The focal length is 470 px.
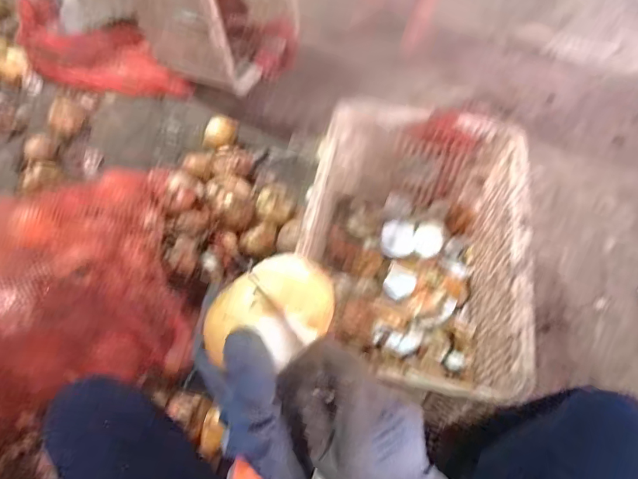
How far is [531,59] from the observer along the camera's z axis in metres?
1.45

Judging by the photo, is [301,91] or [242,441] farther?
[301,91]

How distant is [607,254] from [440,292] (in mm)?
430

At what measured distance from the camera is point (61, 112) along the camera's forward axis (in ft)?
3.97

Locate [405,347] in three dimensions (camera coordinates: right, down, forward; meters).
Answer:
(0.163, 0.202, 0.876)

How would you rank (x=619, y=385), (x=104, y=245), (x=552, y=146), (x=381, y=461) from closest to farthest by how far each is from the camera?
(x=381, y=461) → (x=104, y=245) → (x=619, y=385) → (x=552, y=146)

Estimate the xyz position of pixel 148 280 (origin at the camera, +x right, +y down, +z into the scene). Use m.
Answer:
(-0.295, 0.071, 0.807)

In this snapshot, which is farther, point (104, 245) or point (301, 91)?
point (301, 91)

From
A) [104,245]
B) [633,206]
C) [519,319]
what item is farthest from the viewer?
[633,206]

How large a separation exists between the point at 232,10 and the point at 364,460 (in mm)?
1480

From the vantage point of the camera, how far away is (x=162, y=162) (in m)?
1.10

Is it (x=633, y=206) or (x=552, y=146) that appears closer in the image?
(x=633, y=206)

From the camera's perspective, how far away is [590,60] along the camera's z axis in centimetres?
143.2

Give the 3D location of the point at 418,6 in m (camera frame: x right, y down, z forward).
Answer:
(0.261, -0.615, 1.231)

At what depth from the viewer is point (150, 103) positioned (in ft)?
4.32

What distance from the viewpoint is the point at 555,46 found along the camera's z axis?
4.881ft

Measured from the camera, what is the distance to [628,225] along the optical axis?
107.1 centimetres

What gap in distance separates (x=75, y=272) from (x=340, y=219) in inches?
21.85

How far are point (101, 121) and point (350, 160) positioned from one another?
2.322ft

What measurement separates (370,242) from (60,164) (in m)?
0.78

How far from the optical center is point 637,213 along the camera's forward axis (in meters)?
1.08

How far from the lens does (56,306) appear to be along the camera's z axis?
26.70 inches

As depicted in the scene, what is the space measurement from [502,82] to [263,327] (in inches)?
50.37
